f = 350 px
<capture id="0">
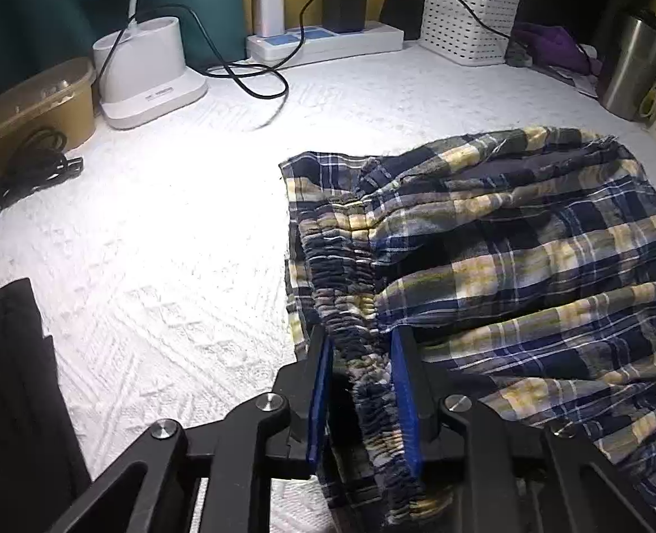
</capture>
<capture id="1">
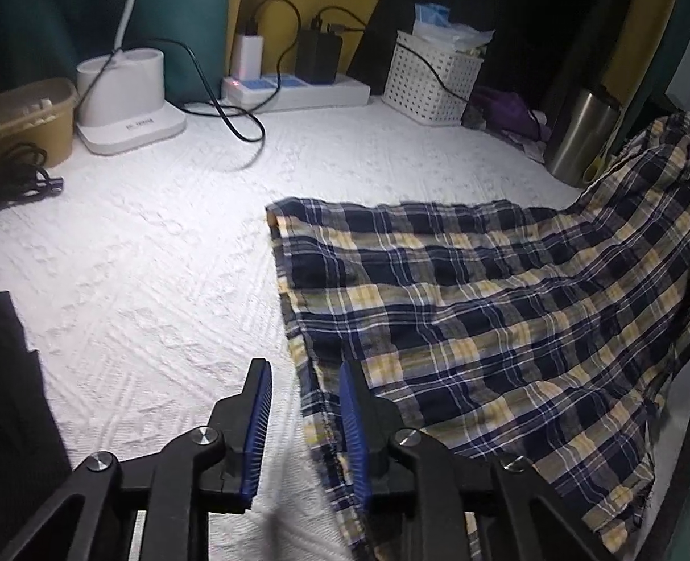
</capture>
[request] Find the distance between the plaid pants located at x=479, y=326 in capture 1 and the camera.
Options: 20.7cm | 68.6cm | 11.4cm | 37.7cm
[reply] 20.7cm
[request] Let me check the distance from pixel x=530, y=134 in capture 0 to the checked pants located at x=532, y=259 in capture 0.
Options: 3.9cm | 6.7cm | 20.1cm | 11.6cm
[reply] 6.7cm
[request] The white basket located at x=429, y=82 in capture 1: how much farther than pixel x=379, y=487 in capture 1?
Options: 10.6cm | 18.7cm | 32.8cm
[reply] 32.8cm
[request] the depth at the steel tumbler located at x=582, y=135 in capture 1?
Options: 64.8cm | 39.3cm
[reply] 39.3cm
